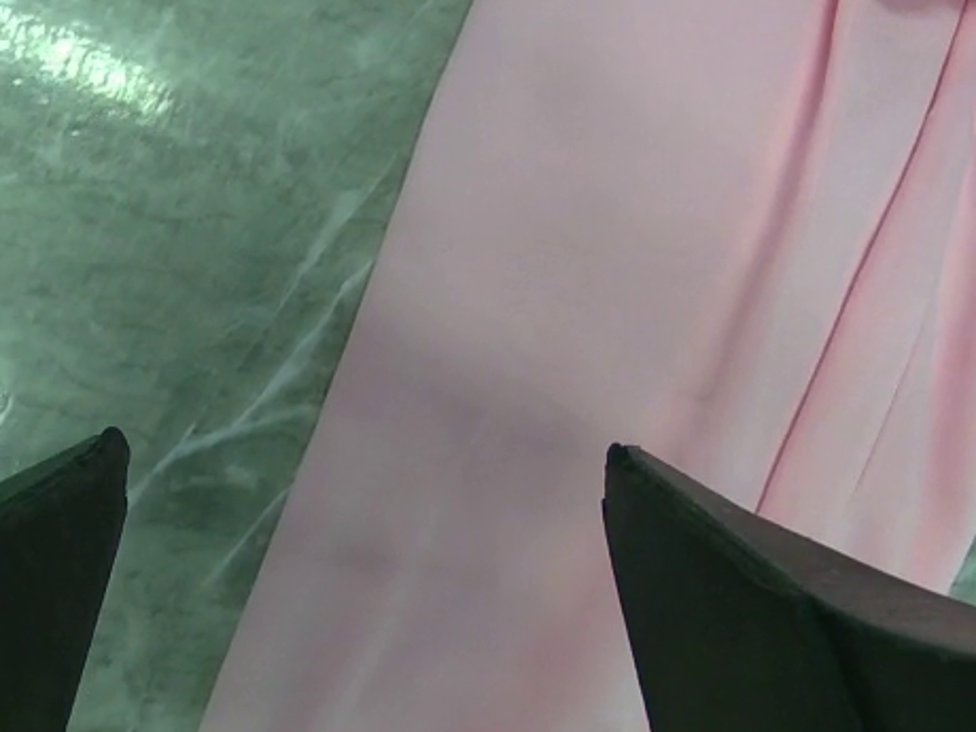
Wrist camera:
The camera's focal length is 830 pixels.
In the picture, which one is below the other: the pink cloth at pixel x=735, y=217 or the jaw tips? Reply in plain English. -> In the picture, the jaw tips are below the pink cloth at pixel x=735, y=217.
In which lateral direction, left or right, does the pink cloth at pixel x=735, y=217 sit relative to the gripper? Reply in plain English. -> Right.
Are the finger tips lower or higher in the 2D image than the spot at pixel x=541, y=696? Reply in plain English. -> The finger tips are higher in the 2D image.
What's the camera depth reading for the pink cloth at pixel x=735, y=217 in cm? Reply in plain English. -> 24.2cm from the camera.
